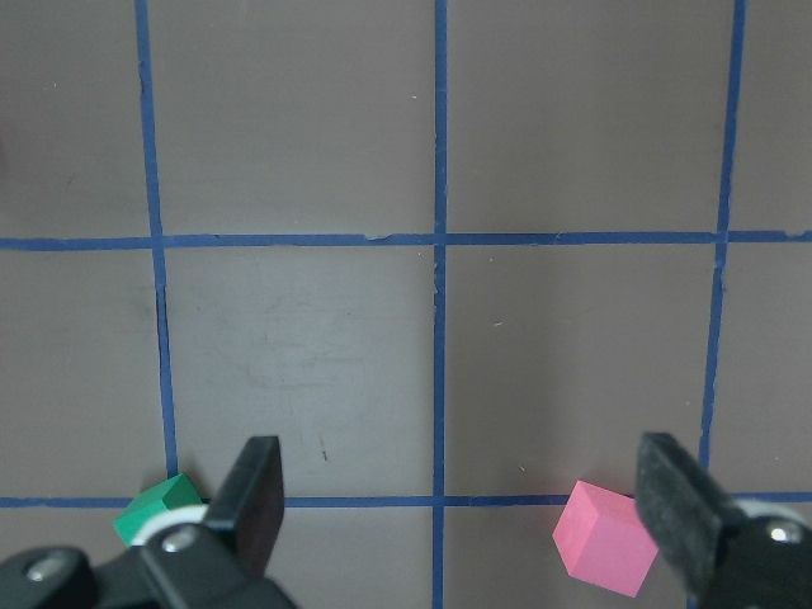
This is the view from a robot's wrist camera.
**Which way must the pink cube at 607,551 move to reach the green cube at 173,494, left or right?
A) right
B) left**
B

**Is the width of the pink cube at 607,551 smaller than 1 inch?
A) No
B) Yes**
A

